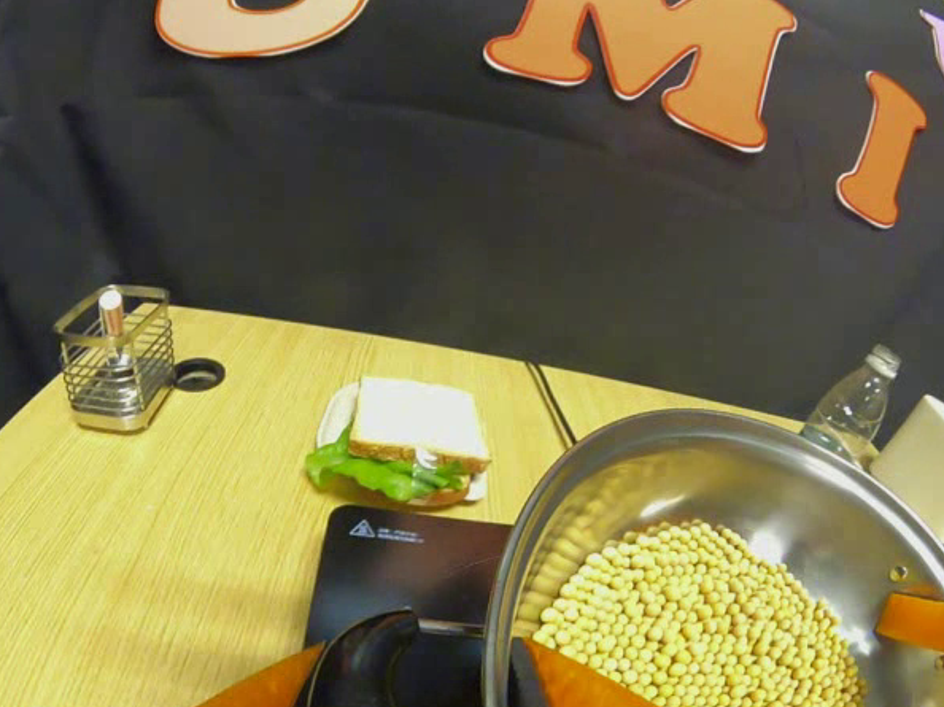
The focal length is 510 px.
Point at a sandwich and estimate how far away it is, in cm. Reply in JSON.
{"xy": [407, 450], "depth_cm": 37.4}
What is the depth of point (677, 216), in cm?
49.0
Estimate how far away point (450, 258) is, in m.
0.572
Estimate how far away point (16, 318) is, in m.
0.583
